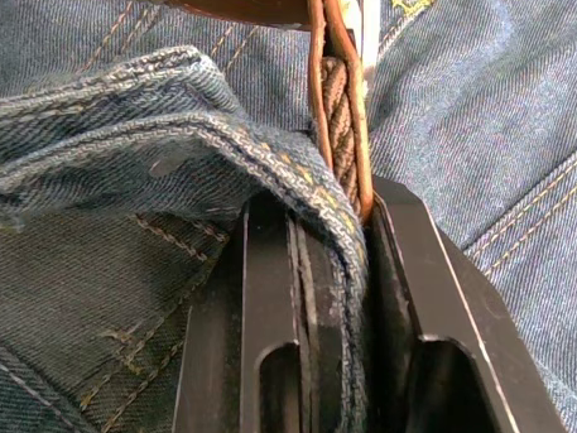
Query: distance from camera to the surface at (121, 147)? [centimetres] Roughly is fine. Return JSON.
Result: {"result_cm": 7}
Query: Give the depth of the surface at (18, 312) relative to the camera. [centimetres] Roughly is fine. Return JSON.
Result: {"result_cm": 11}
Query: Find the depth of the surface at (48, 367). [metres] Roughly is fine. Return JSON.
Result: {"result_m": 0.11}
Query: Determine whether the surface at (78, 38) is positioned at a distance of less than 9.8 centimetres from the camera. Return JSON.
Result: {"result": false}
